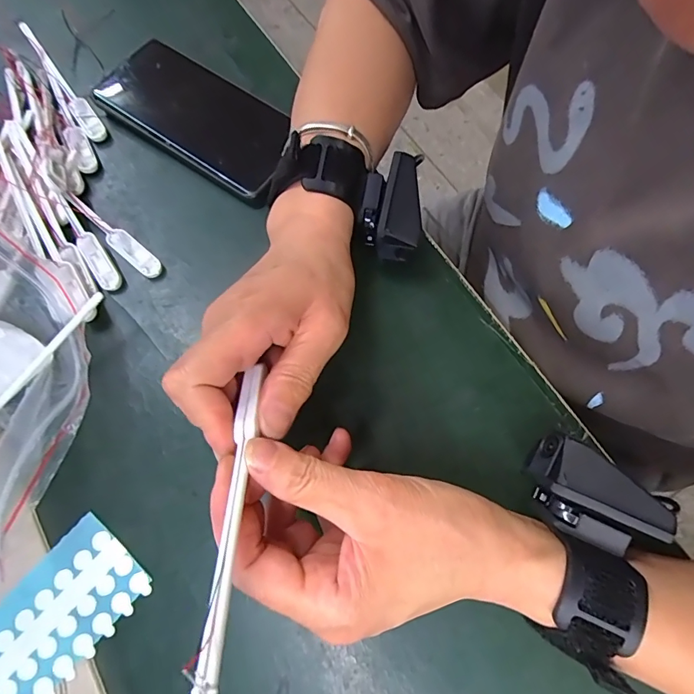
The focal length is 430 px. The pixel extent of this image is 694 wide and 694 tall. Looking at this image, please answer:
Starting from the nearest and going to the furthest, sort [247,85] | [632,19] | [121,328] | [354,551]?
1. [354,551]
2. [632,19]
3. [121,328]
4. [247,85]

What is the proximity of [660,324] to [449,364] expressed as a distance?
11.5 centimetres

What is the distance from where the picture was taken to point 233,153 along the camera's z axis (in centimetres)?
32.4

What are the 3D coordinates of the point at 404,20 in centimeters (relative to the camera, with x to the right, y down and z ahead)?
(3.9, -21.9, 29.6)

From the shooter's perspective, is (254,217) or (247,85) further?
(247,85)

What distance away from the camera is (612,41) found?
20.7cm

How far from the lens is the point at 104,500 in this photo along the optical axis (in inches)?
10.16

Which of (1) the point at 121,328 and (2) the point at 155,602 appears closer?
(2) the point at 155,602

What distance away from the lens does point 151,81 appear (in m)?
0.34

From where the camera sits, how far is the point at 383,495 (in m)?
0.17

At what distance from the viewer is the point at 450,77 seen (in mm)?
324

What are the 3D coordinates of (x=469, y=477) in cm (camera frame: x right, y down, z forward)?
(7.1, 7.6, 24.8)

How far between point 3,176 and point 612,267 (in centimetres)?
40.1

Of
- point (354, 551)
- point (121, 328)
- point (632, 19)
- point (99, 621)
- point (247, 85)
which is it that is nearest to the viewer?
point (354, 551)

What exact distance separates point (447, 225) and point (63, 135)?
0.36 meters

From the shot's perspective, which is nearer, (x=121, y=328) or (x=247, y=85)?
(x=121, y=328)

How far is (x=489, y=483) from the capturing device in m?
0.24

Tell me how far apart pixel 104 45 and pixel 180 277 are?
233 millimetres

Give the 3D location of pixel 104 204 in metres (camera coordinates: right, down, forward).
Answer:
(-0.177, -0.104, 0.326)

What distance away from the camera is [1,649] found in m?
0.23

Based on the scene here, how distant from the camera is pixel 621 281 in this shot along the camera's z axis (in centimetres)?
22.9

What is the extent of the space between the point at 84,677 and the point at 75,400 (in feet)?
0.48

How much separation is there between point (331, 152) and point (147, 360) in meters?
0.17
